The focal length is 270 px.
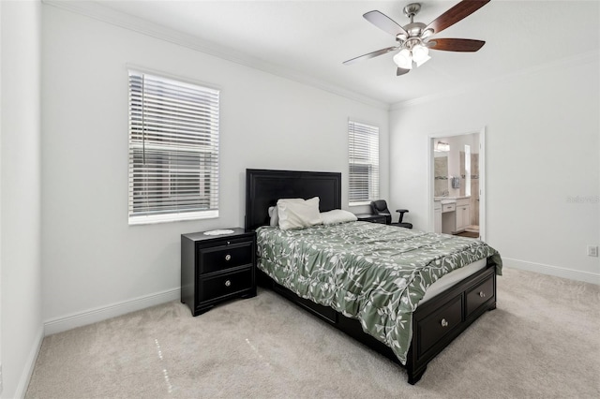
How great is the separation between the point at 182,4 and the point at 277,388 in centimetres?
309

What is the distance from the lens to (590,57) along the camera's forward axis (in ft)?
10.6

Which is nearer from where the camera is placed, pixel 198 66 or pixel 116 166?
pixel 116 166

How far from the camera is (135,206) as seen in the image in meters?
2.62

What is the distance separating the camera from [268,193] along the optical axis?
3494mm

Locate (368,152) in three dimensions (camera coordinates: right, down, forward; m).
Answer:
(1.30, -0.89, 5.10)

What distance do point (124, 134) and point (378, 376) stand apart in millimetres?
2879

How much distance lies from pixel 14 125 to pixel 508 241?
531 cm

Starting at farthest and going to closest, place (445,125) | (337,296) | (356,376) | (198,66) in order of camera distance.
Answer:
(445,125)
(198,66)
(337,296)
(356,376)

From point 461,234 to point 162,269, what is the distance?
20.9ft

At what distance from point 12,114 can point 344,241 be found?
7.91 ft

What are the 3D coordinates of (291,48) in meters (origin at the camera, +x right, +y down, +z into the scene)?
(-0.10, -1.77, 3.16)

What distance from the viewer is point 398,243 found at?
2529mm

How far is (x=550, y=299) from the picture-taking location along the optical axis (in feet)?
9.25

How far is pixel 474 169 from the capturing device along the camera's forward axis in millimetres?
7156

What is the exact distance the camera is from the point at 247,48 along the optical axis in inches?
124

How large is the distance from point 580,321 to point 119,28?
491 centimetres

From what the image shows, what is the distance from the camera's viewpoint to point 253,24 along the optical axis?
2689 millimetres

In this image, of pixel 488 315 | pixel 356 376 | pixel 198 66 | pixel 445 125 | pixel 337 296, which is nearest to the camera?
pixel 356 376

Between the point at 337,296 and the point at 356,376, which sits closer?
the point at 356,376

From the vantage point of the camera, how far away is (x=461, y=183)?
687cm

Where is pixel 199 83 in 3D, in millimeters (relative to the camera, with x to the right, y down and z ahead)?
(-1111, -1276, 2980)

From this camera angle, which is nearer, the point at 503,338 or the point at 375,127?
the point at 503,338
